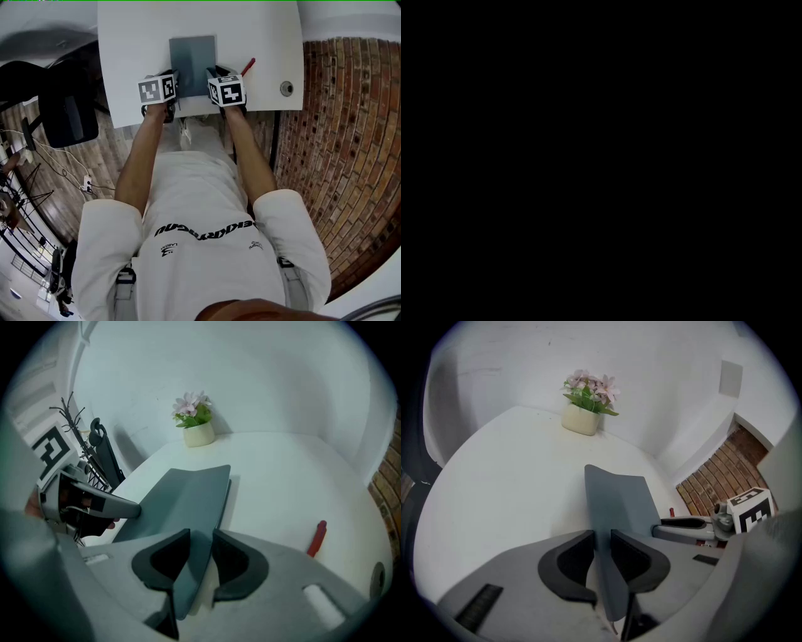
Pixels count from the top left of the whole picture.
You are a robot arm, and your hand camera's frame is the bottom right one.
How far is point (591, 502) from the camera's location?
0.13 m

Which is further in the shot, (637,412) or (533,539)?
(637,412)

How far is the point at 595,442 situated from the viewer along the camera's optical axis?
11.76 inches

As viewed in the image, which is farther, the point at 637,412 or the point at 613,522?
the point at 637,412

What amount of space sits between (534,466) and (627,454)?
330 mm

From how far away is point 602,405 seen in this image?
0.807 ft

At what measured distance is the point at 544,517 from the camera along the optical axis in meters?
0.10

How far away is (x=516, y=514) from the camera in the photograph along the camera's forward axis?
0.09 m

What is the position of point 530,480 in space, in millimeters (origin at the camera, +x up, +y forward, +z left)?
(0, 122, 108)

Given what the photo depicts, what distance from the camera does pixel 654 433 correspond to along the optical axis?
476 mm

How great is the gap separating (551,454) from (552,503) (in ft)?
0.35

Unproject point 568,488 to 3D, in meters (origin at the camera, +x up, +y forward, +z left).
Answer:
(-0.013, 0.148, 0.054)

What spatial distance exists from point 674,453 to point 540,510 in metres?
0.78

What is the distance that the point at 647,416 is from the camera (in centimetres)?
39.3

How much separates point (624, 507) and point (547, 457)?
6.61 inches

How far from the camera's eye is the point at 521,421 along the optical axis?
19.5 cm
